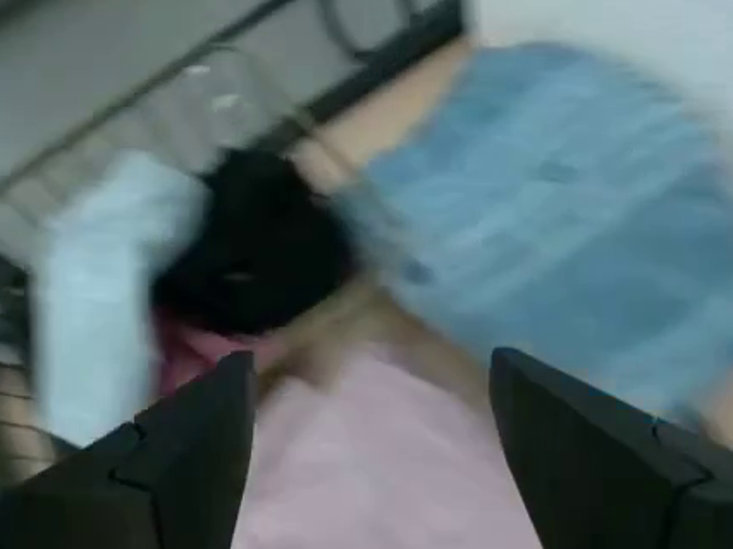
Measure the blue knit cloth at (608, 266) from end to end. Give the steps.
Real span: about 23.5 cm
Endpoints: (441, 107), (722, 376)
Span in pixels = sqrt((722 - 441)^2 + (376 - 107)^2) = 389 px
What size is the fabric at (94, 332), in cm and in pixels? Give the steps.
Real span: about 20.1 cm
Endpoints: (66, 439), (142, 154)
Span in pixels = sqrt((142 - 66)^2 + (439 - 154)^2) = 295 px
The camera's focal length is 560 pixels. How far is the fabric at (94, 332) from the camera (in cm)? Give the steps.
Depth = focal length * real span / span in pixels = 560 * 20.1 / 295 = 38.2 cm
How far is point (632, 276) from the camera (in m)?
0.283
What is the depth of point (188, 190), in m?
0.391
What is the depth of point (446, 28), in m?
0.497
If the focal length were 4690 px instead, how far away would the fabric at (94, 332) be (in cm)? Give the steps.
Depth = focal length * real span / span in pixels = 4690 * 20.1 / 295 = 319.6 cm
